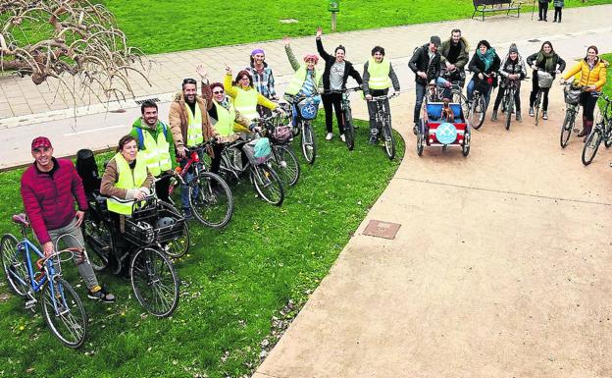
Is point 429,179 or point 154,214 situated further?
point 429,179

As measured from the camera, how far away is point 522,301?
6.21m

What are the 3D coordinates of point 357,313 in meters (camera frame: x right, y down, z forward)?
(0.55, 1.33, 6.07)

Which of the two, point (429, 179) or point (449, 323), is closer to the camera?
point (449, 323)

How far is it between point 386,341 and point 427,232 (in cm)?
240

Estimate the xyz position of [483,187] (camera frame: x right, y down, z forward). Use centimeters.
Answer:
(280, -3, 898)

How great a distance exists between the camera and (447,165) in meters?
9.81

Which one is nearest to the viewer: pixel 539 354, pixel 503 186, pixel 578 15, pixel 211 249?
pixel 539 354

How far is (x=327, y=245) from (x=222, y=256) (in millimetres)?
1359

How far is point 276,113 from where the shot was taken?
29.3 feet

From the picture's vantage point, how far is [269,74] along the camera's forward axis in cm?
973

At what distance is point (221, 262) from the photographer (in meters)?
7.11

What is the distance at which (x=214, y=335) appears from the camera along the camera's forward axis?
581 centimetres

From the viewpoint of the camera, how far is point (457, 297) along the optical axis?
631 centimetres

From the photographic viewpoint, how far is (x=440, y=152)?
1038 cm

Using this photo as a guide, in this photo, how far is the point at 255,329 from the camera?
5.86m

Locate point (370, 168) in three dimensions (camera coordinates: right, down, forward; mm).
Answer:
(1098, -352, 9695)

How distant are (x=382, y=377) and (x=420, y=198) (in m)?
3.94

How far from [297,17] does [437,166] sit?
53.9ft

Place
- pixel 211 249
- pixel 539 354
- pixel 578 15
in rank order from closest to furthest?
1. pixel 539 354
2. pixel 211 249
3. pixel 578 15

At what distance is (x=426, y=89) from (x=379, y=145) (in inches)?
60.9

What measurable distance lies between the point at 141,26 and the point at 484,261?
1900 centimetres

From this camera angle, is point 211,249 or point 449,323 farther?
point 211,249
